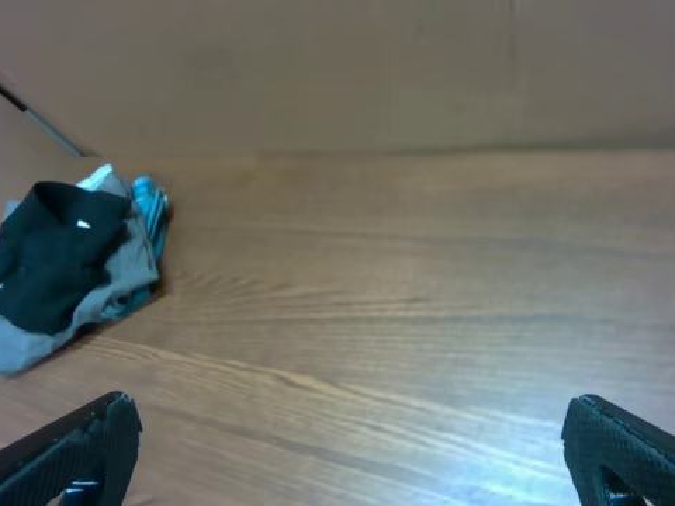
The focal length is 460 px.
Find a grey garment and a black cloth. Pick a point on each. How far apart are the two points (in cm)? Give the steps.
Grey garment: at (18, 346), depth ~ 63.3 cm
Black cloth: at (40, 271), depth ~ 61.6 cm
Difference in the image plane ~ 11.3 cm
Depth difference = 63.3 - 61.6 = 1.7 cm
Distance = sqrt(difference in the image plane**2 + depth difference**2) = sqrt(11.3**2 + 1.7**2) = 11.4 cm
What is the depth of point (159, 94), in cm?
72.9
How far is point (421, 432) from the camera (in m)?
0.462
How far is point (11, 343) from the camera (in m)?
0.636
